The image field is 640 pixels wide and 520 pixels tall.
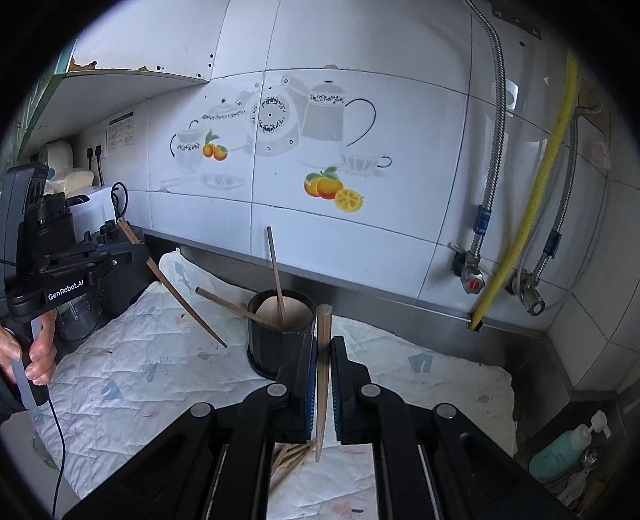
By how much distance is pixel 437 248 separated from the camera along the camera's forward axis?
370 millimetres

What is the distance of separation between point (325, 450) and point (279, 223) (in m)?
0.378

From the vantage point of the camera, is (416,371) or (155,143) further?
(155,143)

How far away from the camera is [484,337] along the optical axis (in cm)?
38.1

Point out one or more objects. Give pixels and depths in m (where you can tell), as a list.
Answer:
- pot (276,344): 0.330 m
- green soap bottle (568,452)

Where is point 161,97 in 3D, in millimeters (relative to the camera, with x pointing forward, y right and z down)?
(362, -370, -417)

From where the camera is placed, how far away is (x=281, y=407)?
67 millimetres

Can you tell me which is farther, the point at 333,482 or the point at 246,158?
the point at 246,158

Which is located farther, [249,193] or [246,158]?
[249,193]

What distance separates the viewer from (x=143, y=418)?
0.246m

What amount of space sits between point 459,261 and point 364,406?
0.365 meters

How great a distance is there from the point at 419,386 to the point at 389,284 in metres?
0.190

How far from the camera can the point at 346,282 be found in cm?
44.1

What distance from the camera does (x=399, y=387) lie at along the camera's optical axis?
37.2 cm

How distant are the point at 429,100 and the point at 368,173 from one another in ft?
0.513

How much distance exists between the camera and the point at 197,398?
1.007 feet

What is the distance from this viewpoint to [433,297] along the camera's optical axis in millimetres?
410

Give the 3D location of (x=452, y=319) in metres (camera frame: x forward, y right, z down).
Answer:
(0.388, 0.233, 0.077)
